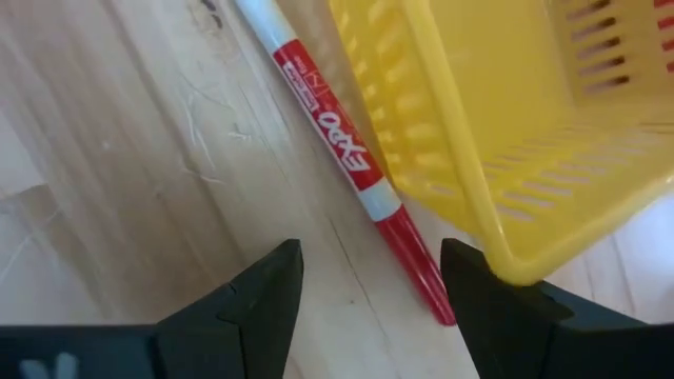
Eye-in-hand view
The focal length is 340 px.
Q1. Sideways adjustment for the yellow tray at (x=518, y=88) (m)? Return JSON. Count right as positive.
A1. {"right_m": 0.055}

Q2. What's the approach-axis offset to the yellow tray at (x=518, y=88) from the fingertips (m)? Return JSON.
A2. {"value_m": 0.032}

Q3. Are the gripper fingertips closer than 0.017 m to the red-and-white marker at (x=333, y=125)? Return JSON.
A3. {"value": false}

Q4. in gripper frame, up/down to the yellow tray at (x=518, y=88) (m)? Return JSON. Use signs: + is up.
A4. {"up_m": 0.047}

